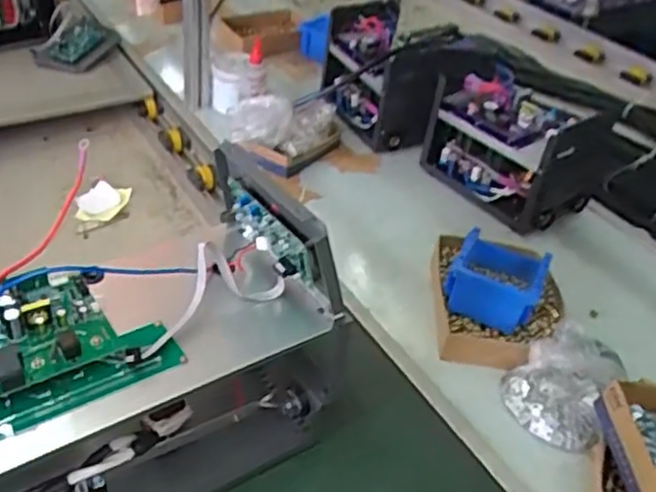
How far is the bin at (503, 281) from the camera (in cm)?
91.4
